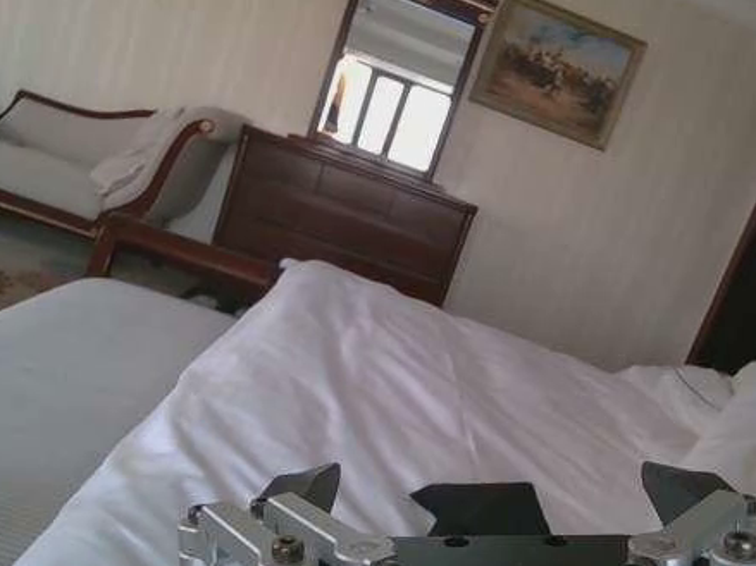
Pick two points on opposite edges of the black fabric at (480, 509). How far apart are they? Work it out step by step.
Physical size ≈ 12.3 cm
Edge pixels: (428, 510), (540, 508)
Size in pixels = √((540 − 428)² + (510 − 508)²) = 112 px
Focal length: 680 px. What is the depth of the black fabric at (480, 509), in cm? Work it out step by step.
Depth = focal length × physical size / size in pixels = 680 × 12.3 / 112 = 74.7 cm
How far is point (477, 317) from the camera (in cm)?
387.3
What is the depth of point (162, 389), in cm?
117.8
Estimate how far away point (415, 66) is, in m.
3.505
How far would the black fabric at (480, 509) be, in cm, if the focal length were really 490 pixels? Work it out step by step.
Depth = focal length × physical size / size in pixels = 490 × 12.3 / 112 = 53.8 cm
